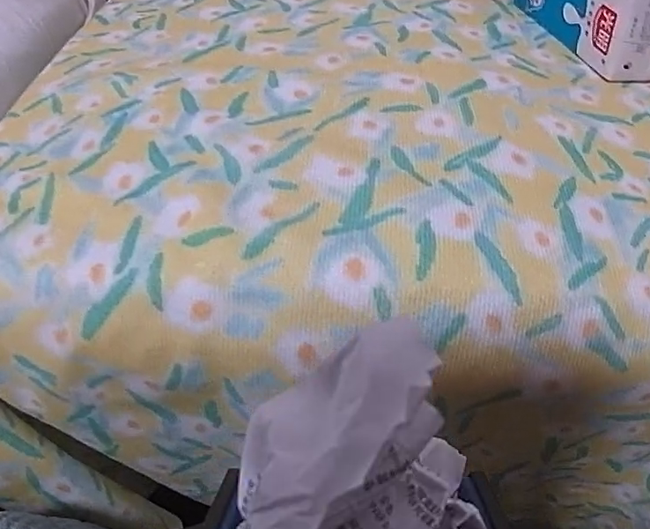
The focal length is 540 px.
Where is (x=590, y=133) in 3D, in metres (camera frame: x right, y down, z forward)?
(0.114, -0.062, 0.214)

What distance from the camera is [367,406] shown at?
0.079 meters

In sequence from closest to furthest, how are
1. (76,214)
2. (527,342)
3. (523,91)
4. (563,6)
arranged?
(527,342) < (76,214) < (523,91) < (563,6)

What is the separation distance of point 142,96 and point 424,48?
0.139 meters

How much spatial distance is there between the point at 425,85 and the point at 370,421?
19.2cm

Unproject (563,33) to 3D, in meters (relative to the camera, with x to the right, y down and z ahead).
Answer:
(0.131, -0.138, 0.270)

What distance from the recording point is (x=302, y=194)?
185mm

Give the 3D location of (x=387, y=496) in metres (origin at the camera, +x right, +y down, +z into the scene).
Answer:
(0.009, 0.033, 0.073)

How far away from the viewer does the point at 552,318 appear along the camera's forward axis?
15.7cm

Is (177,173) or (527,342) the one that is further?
(177,173)

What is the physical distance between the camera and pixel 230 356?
0.167 metres

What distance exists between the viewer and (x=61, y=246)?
17.4 cm

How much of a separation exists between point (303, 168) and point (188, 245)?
0.167 feet

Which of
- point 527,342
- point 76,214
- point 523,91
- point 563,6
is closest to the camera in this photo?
point 527,342

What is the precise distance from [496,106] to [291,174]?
99 millimetres

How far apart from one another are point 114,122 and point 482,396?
0.187m

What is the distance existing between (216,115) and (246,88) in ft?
0.080

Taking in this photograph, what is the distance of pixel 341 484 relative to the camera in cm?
7.2

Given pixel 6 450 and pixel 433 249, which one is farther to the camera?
pixel 6 450

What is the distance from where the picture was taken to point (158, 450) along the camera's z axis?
221mm

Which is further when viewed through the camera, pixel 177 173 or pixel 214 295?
pixel 177 173

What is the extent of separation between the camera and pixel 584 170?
0.196 m

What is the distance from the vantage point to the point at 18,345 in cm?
17.1
